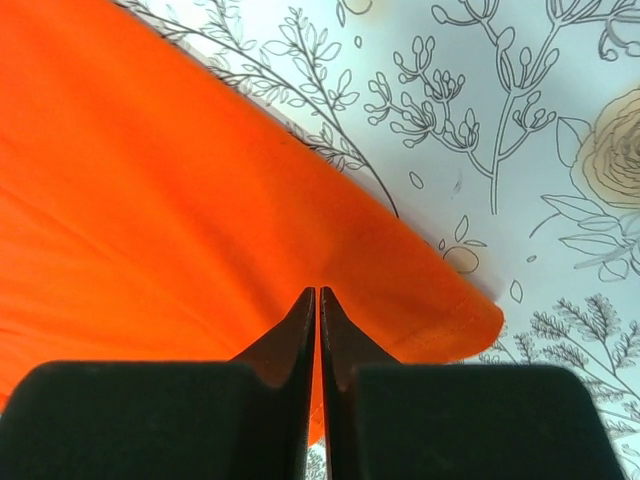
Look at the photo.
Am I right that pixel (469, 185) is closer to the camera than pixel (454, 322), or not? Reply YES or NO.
YES
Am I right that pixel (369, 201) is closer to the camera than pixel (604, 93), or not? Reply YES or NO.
NO
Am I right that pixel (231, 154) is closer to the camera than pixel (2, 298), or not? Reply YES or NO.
YES
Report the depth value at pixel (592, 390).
15.9 cm
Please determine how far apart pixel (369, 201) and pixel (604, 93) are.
7.5 cm
